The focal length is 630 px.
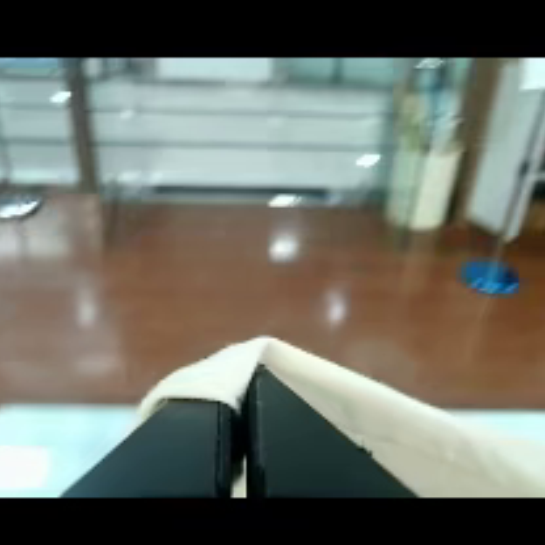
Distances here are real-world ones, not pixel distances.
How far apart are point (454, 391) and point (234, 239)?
0.56m

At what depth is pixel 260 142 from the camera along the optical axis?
1.45 m

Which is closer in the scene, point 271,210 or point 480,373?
point 480,373

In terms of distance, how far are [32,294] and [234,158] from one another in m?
0.57

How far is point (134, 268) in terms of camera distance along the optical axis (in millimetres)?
1223

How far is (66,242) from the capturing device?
1.28 meters

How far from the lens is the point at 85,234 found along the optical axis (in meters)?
1.31

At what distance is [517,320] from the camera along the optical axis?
1157 mm

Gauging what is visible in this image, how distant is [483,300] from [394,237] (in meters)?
0.26

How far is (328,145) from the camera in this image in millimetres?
1447

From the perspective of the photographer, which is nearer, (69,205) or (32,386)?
(32,386)

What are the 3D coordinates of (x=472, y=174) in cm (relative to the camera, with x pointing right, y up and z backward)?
(44.1, 21.7, -141.2)

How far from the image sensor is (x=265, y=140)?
1445mm

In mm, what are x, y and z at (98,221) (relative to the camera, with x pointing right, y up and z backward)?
(-379, 112, -1360)

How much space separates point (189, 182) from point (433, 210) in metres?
0.57

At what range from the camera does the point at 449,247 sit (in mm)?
1363

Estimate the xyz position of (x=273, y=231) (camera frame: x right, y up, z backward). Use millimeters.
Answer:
(3, 88, -1373)

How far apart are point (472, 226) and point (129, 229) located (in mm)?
767

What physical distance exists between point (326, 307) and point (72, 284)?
47.5cm

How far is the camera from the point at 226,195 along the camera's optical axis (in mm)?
1501

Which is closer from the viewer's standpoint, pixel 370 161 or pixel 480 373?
pixel 480 373
